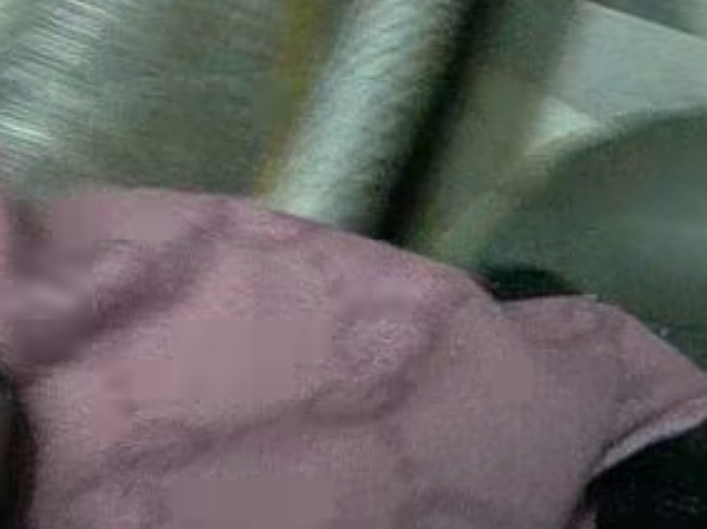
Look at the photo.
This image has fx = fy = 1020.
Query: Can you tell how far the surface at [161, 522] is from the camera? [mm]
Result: ~89 mm
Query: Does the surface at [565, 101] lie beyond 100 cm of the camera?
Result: no
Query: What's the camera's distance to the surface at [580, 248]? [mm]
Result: ~233 mm
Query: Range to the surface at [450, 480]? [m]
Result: ~0.092 m
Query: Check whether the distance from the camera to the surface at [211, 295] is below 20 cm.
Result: yes
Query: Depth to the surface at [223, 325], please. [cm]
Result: ~10.5 cm
